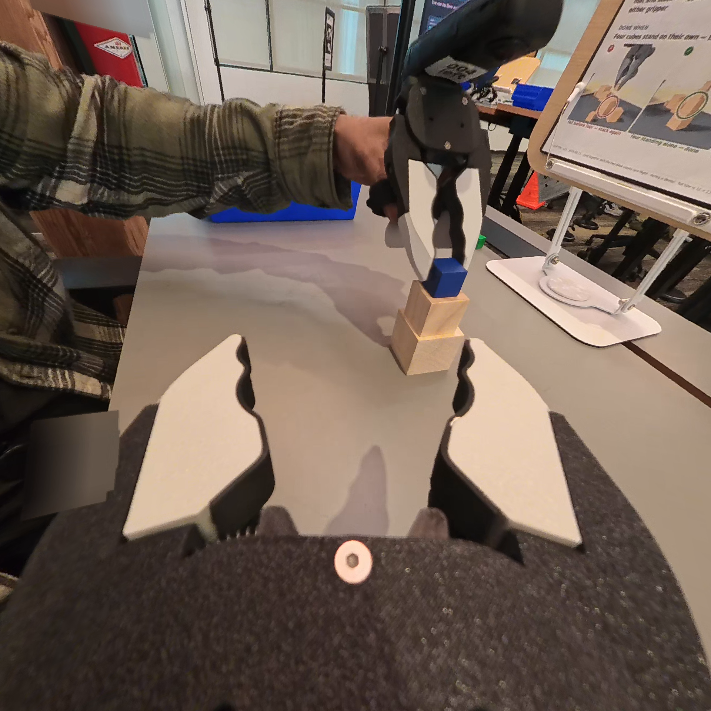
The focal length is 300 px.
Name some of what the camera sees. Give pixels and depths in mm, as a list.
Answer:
- largest wooden cube [429, 348]: 290 mm
- grey table [269, 307]: 370 mm

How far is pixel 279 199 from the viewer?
13.16 inches

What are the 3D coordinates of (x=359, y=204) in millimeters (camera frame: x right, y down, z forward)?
(9, -336, 666)

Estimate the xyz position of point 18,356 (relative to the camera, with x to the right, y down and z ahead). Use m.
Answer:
(-0.292, 0.000, 0.259)

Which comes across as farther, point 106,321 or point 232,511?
point 106,321

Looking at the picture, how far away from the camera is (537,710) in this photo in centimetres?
3.6

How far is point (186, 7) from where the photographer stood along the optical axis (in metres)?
3.153

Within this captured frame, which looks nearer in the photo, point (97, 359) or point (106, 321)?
point (97, 359)

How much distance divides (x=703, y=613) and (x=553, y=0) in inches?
14.94

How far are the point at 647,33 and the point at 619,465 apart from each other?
46.2 centimetres

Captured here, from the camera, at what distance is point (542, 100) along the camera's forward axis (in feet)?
5.659

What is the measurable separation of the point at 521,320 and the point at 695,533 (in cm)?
26.1

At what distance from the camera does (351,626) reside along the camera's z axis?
4.2 cm

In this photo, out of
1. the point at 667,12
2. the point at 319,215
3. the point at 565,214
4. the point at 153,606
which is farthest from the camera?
the point at 319,215

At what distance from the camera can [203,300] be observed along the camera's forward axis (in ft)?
1.203

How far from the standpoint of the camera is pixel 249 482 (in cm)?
6.7

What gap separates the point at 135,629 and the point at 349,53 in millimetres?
5664

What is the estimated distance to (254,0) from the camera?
3.437 m
